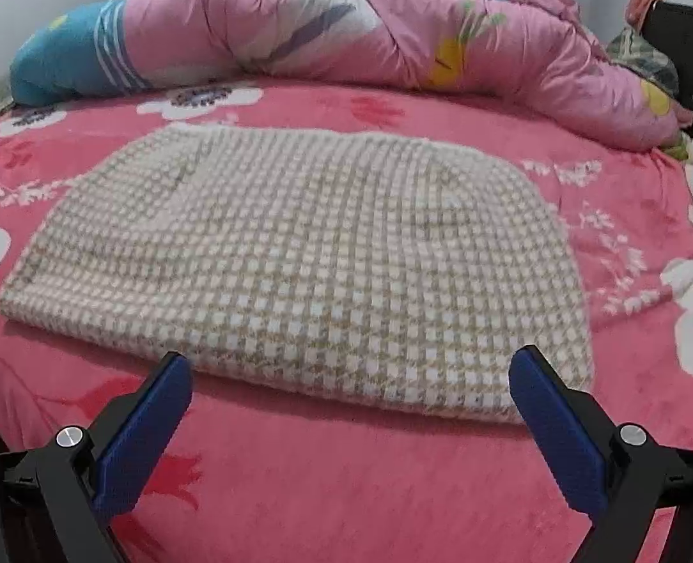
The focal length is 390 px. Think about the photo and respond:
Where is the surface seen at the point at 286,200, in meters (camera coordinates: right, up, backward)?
(-0.046, 0.062, -0.295)

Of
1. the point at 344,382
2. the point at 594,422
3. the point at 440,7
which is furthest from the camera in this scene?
the point at 440,7

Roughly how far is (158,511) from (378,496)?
4.69 inches

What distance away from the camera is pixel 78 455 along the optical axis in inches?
2.43

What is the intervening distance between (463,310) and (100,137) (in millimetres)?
593

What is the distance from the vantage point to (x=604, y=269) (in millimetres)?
324

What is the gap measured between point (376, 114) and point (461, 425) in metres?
0.515

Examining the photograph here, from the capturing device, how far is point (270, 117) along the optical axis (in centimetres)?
57.3

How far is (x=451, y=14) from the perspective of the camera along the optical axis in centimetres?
58.3

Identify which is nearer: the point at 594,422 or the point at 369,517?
the point at 594,422

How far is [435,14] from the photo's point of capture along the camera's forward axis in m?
0.590

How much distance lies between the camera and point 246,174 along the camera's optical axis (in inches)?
12.82

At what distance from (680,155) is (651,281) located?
495 mm

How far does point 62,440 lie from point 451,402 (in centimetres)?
19.2

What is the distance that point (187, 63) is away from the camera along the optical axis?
0.680m

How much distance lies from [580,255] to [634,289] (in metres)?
0.066

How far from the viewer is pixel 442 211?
303 millimetres

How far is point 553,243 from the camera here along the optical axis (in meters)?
0.279

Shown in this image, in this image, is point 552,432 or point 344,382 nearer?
point 552,432

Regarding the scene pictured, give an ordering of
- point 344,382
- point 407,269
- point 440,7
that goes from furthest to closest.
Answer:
point 440,7
point 407,269
point 344,382

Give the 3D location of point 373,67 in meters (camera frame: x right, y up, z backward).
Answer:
(0.051, 0.403, -0.665)

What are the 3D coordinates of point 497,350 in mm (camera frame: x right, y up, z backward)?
(94, -44, -232)
